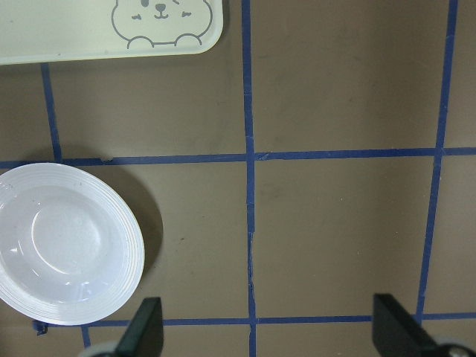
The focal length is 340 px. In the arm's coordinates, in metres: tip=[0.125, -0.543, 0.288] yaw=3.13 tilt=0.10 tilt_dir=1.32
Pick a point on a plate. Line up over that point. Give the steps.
Plate: pixel (63, 242)
Where the gripper would land: (254, 182)
Error right in the image ≈ -0.256 m
Error up in the image ≈ -0.079 m
Image right, in the arm's axes = (cos(yaw), sin(yaw)) = (cos(3.13), sin(3.13)) = (-1.000, 0.012)
Image up, in the arm's axes = (-sin(yaw), cos(yaw)) = (-0.012, -1.000)
Move = error right · image right + error up · image up = -0.256 · (-1.000, 0.012) + (-0.079) · (-0.012, -1.000) = (0.257, 0.076) m
New position = tip + move = (0.125, -0.543) + (0.257, 0.076) = (0.382, -0.467) m
Distance to move = √(0.257² + 0.076²) = 0.268 m
Already lined up (within 0.02 m)? 0.268 ≥ 0.02, so no
